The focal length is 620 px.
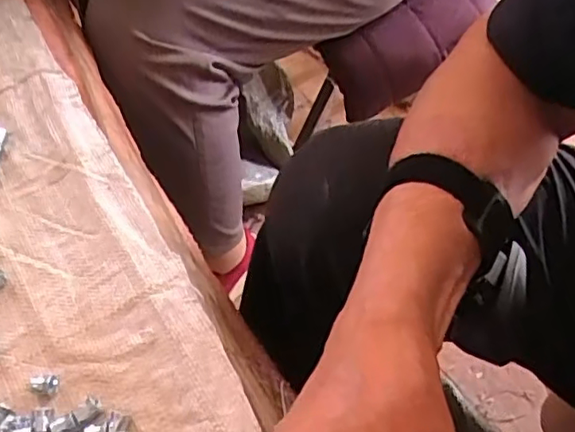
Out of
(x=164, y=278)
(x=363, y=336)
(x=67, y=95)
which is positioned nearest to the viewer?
(x=363, y=336)

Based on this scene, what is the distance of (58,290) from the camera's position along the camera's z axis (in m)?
0.371

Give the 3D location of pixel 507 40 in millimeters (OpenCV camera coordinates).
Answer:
(122, -97, 349)

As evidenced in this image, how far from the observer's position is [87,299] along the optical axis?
14.38 inches

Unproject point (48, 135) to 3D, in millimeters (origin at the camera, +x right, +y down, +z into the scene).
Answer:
(-173, -58, 444)

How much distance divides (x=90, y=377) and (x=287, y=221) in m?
0.160

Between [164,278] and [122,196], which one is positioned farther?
[122,196]

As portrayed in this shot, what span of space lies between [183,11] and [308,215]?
263 millimetres

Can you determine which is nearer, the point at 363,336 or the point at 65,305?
the point at 363,336

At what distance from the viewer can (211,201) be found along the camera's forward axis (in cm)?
73.6

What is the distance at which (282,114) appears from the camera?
1035 millimetres

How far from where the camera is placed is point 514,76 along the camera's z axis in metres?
0.346

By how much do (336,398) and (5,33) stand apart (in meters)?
0.448

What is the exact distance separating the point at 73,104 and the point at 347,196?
21.9 cm

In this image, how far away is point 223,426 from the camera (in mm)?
309

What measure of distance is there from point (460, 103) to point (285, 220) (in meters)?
0.142

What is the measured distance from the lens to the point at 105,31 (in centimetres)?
54.7

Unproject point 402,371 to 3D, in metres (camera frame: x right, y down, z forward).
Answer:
(0.041, 0.055, 0.219)

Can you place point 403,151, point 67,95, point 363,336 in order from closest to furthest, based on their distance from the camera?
1. point 363,336
2. point 403,151
3. point 67,95

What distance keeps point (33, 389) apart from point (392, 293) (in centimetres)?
20.9

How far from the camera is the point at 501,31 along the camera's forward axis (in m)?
0.353

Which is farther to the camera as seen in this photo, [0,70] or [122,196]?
[0,70]

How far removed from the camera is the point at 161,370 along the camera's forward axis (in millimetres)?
332
